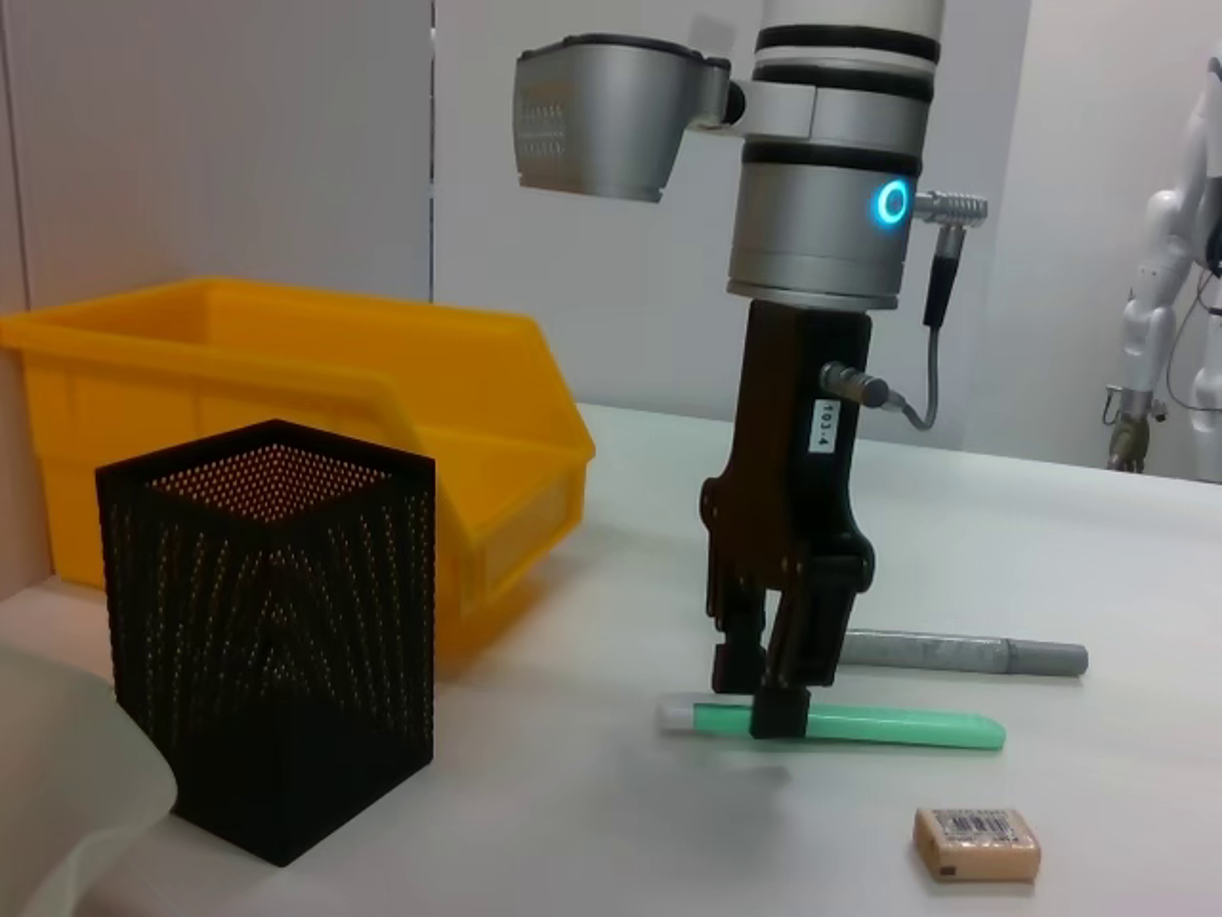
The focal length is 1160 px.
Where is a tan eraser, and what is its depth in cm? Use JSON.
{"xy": [978, 841], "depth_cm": 35.4}
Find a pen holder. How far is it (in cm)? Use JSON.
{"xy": [270, 661], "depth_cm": 32.4}
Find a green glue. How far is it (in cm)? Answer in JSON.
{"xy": [879, 726], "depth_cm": 42.3}
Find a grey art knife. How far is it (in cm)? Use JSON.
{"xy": [963, 658], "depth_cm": 48.4}
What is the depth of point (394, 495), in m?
0.350
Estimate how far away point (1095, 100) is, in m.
2.326
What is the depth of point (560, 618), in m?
0.519
